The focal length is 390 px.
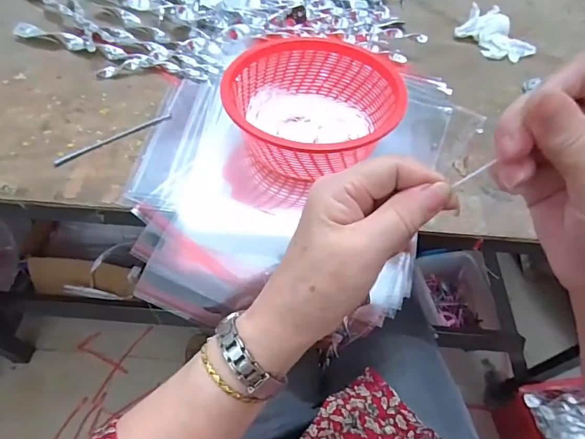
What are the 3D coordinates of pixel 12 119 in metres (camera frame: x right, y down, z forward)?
(-0.337, -0.120, 0.471)

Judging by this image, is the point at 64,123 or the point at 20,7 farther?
the point at 20,7

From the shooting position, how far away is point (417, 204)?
205 millimetres

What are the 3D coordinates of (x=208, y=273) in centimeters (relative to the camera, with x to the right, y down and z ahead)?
(-8.5, 5.4, 39.6)

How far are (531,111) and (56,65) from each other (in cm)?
58.9

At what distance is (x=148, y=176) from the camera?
421 millimetres

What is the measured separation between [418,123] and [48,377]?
3.636ft

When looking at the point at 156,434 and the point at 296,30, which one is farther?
the point at 296,30

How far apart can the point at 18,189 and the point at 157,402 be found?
1.016 feet

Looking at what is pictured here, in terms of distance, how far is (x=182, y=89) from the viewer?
1.690 feet

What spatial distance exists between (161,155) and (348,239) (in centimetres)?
30.9

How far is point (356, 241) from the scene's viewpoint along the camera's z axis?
19.8 cm

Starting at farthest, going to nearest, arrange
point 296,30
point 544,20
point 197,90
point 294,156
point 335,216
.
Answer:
1. point 544,20
2. point 296,30
3. point 197,90
4. point 294,156
5. point 335,216

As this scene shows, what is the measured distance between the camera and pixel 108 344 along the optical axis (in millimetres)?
1068

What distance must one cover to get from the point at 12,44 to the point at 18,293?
0.640 m

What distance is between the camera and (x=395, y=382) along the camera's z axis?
16.42 inches

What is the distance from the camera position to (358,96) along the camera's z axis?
47.3 centimetres

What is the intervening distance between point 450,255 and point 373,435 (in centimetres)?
84.3

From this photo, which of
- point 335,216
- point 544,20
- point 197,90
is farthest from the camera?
point 544,20

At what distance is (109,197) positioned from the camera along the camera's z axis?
1.323 feet

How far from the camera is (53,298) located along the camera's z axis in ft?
3.277

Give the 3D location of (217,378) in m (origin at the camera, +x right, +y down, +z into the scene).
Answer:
(-0.041, 0.087, 0.213)

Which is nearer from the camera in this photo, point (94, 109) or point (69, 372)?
point (94, 109)
